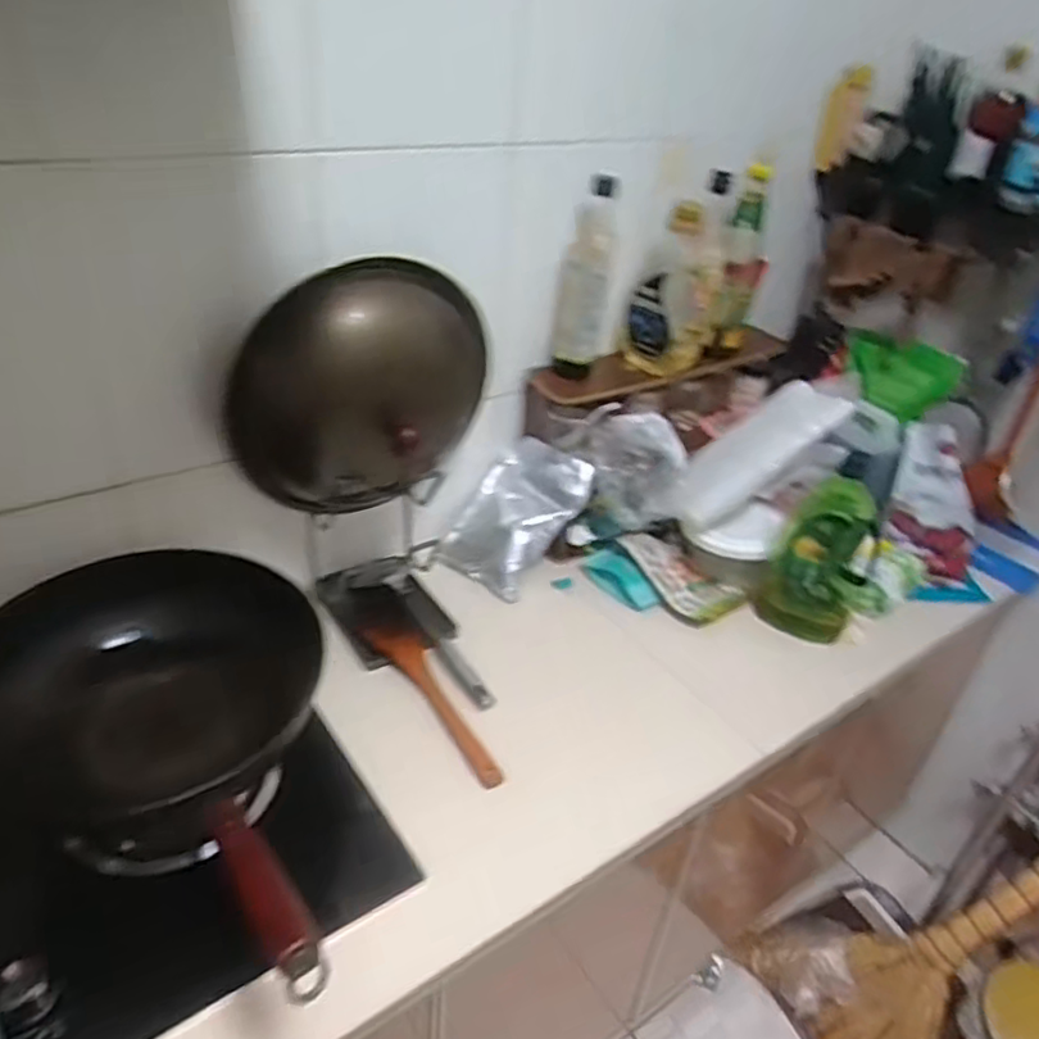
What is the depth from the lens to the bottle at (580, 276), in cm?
106.8
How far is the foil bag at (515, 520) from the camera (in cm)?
115.3
